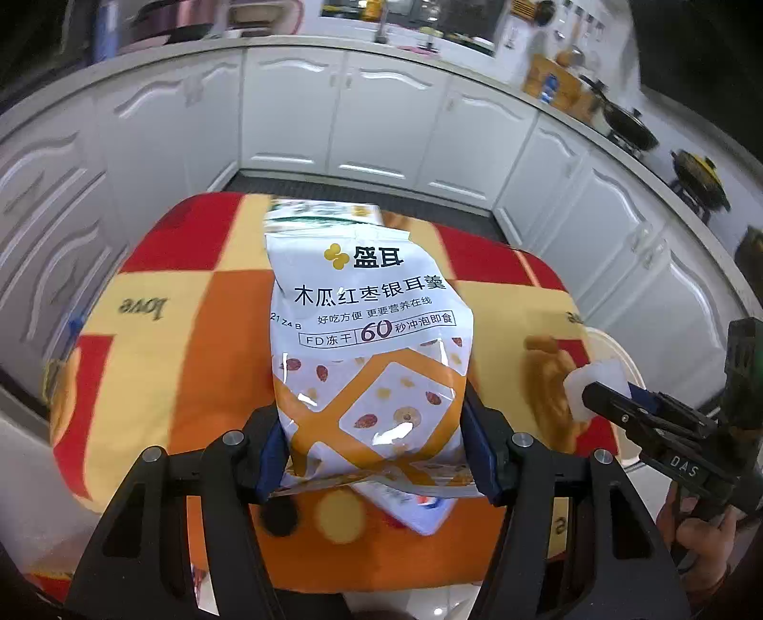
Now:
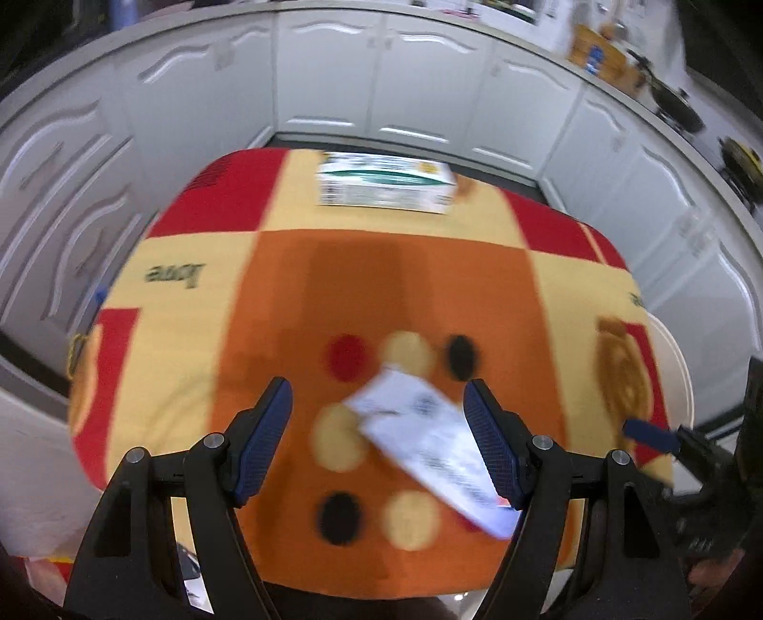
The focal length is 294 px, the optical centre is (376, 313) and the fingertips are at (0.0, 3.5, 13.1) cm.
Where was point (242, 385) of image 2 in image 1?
[200, 404]
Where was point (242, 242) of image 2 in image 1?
[200, 280]
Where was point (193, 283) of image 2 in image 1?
[159, 315]
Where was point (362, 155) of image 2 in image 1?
[304, 201]
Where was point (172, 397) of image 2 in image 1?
[141, 415]
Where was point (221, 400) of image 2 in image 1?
[182, 417]
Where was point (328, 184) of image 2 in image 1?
[273, 229]
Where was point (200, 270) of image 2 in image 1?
[164, 304]
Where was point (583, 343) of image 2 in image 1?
[512, 361]
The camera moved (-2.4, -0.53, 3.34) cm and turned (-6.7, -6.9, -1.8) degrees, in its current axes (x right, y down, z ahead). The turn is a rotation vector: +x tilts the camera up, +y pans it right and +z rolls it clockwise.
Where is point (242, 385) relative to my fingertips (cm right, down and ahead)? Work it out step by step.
Match in image 1: (200, 404)
Lens distortion: too large to triangulate
Estimated depth: about 16.4 cm
Right of the camera: about -8.2 cm
Down from the camera: about 4.4 cm
From the fingertips = (right, down, depth) - fingertips = (-8.2, 4.4, 16.4) - (0.0, 3.5, 13.1) = (-8.2, 0.9, 3.3) cm
Between the fingers? no
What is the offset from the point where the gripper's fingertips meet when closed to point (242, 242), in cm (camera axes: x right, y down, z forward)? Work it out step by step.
Match in image 1: (200, 280)
Lens distortion: too large to triangulate
Estimated depth: about 22.2 cm
Right of the camera: about -11.2 cm
Down from the camera: about -6.0 cm
From the fingertips = (right, down, depth) - fingertips = (-11.2, -6.0, 22.2) - (0.0, 3.5, 13.1) = (-11.2, -9.5, 9.1) cm
Between the fingers? no
